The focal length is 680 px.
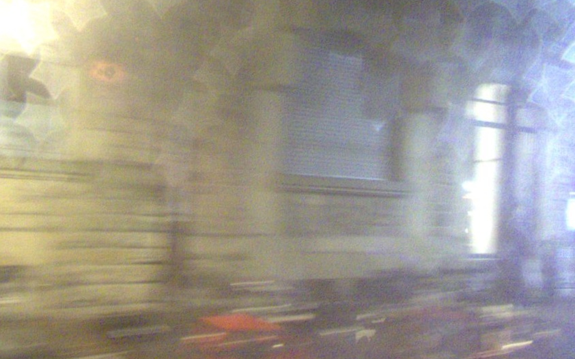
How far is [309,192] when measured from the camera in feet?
30.4

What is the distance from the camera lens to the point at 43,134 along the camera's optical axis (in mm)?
7176

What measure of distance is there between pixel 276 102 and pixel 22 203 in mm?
3626

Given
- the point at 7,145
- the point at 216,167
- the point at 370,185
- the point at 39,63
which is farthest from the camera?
the point at 370,185

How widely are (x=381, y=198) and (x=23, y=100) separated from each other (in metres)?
5.16

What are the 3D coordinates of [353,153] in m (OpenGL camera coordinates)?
(0.93, 0.35, -9.94)

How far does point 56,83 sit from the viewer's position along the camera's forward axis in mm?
7711

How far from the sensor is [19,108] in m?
7.01

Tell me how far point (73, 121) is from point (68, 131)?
0.13 m

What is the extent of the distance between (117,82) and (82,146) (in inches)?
33.1

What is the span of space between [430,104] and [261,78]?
2.78 metres

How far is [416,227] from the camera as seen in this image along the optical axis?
33.9 ft

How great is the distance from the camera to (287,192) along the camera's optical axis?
902cm

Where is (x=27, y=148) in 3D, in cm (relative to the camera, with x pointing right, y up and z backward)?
(-277, 33, -702)

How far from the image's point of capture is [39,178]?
22.3ft

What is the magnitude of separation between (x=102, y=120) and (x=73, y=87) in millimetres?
463

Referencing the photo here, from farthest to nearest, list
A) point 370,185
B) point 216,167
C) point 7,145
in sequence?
point 370,185 → point 216,167 → point 7,145

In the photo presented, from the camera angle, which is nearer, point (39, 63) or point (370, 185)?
point (39, 63)

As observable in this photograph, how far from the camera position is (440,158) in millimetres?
10597

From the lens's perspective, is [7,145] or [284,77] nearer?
[7,145]

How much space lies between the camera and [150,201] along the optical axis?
7.74 meters

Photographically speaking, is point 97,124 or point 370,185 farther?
point 370,185

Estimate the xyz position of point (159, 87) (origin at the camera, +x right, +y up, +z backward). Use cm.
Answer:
(-151, 105, -790)
